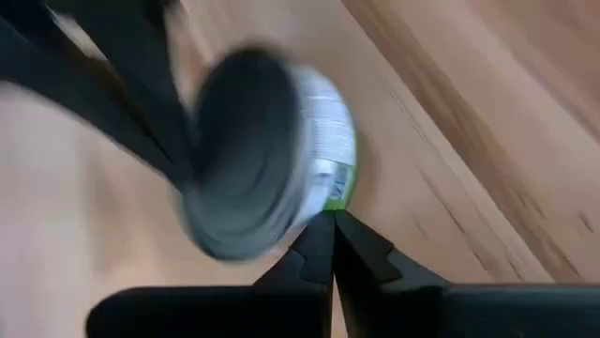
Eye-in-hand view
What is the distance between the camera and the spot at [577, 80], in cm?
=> 12.6 cm
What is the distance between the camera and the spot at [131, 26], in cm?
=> 11.0 cm
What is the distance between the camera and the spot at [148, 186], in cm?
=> 19.9 cm
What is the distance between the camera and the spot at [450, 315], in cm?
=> 3.6 cm
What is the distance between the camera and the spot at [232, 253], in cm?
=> 11.1 cm
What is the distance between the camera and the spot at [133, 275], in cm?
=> 18.9 cm
